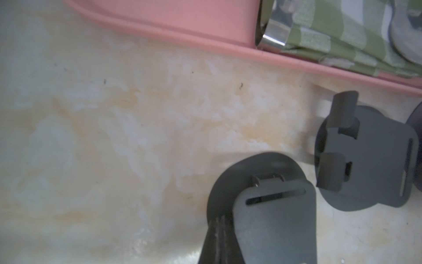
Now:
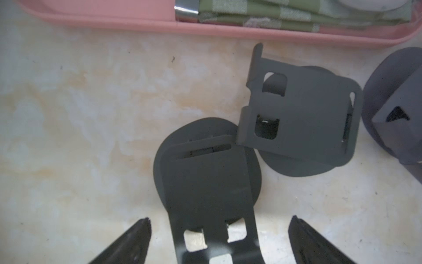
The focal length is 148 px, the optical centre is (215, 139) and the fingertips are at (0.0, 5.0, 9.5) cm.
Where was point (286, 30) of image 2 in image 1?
[353, 72]
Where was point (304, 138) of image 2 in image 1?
[372, 181]
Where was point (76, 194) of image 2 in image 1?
[117, 242]
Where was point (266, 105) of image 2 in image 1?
[345, 149]
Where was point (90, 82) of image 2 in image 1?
[142, 103]
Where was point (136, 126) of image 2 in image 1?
[197, 159]
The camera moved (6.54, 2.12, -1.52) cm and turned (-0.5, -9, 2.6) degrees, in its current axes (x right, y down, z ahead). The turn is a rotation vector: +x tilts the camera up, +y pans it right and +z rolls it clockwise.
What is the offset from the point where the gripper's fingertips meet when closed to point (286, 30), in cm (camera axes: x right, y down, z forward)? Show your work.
In image 1: (353, 72)
Lens distortion: small
Corrected for the turn = (353, 72) rotated by (0.5, 9, -2.6) degrees = (401, 50)
Disparity in x = 401 − 286 = 115 px
Pixels from centre = 401 − 215 = 186 px
Depth = (focal length × move right − pixels from centre × move ahead) / disparity = (148 × 6.54 − 186 × (-1.52)) / 115 = (967.92 − (-282.72)) / 115 = 1250.64 / 115 = 10.9 cm
Right of the camera ≈ 5.2 cm
Down from the camera ≈ -7.6 cm
From the fingertips = (right, down, depth) − fingertips = (5.2, -7.6, 10.9) − (0.0, 5.0, 9.5) = (5.2, -12.6, 1.4) cm
Between the fingers? no
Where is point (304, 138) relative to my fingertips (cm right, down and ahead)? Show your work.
In image 1: (372, 181)
Lens distortion: small
Corrected for the turn = (372, 181) rotated by (0.5, 9, -2.6) degrees = (434, 179)
Disparity in x = 434 − 304 = 130 px
Pixels from centre = 434 − 215 = 219 px
Depth = (focal length × move right − pixels from centre × move ahead) / disparity = (148 × 6.54 − 219 × (-1.52)) / 130 = (967.92 − (-332.88)) / 130 = 1300.8 / 130 = 10.0 cm
Right of the camera = (x − centre x) × depth / focal length = (304 − 215) × 10.0 / 148 = 6.0 cm
Down from the camera = (y − centre y) × depth / focal length = (138 − 139) × 10.0 / 148 = -0.1 cm
From the fingertips = (right, down, depth) − fingertips = (6.0, -0.1, 10.0) − (0.0, 5.0, 9.5) = (6.0, -5.1, 0.5) cm
Between the fingers? no
